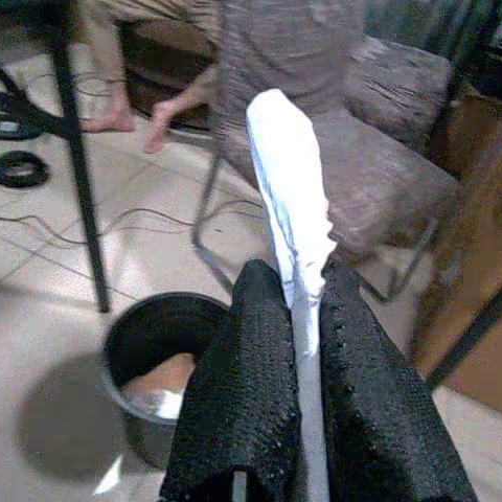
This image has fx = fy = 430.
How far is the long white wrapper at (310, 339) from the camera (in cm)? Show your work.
Real span ≈ 7.5 cm
Edge pixels: (279, 90), (328, 478)
Span in pixels = √((328 - 279)² + (478 - 90)²) = 391 px
Distance = focal length × real span / span in pixels = 430 × 7.5 / 391 = 8.2 cm
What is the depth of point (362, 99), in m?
1.10
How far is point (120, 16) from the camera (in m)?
1.32
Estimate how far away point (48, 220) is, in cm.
114.6
